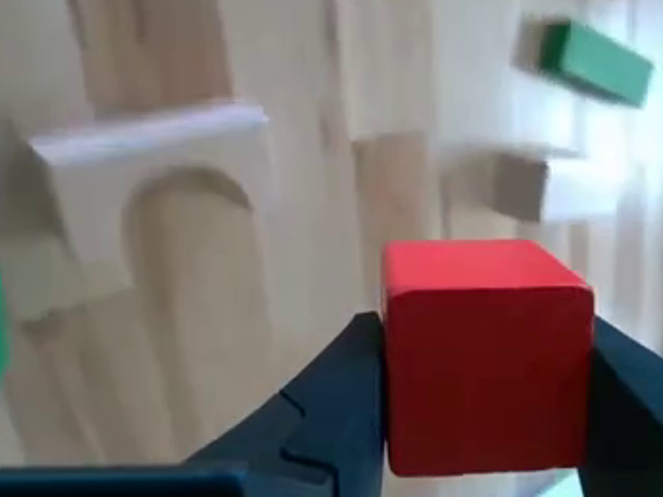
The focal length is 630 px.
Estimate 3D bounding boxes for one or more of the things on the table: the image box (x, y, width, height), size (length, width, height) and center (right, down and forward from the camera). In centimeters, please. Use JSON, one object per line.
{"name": "wooden arch block", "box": [31, 104, 240, 190], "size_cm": [5.9, 5.4, 2.9], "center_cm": [-5.0, -1.4, 19.8]}

